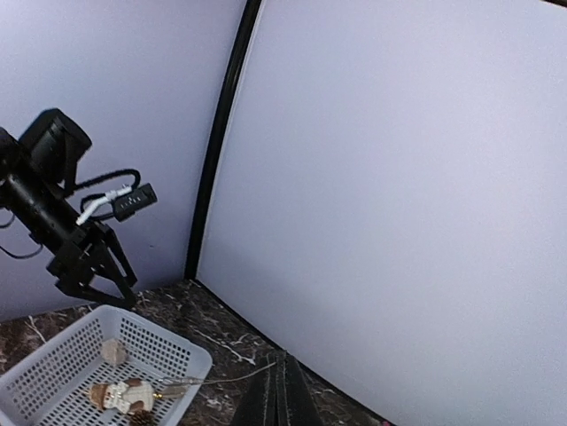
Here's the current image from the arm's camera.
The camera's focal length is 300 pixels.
Can you tell if the spot at pixel [73, 277] is more than 4.9 inches away from the camera?
A) Yes
B) No
Answer: A
I'm wondering how far the spot at pixel [53, 98] is from the spot at pixel [96, 161].
A) 30.3 inches
B) 7.2 inches
C) 62.4 inches
D) 14.8 inches
Answer: B
What's the range from the camera to the spot at pixel [53, 98]?
A) 8.7 inches
B) 4.0 inches
C) 1.8 inches
D) 18.9 inches
Answer: D
Verify: the spot at pixel [438, 285] has smaller depth from the camera than the spot at pixel [96, 161].
A) No
B) Yes
Answer: B
Is the spot at pixel [283, 222] farther from the camera than the spot at pixel [480, 142], or is it the other way around?
A) the spot at pixel [480, 142]
B) the spot at pixel [283, 222]
Answer: B
What's the z-distance of the spot at pixel [450, 296] from the camera?
A) 9.5 inches
B) 19.5 inches
Answer: B
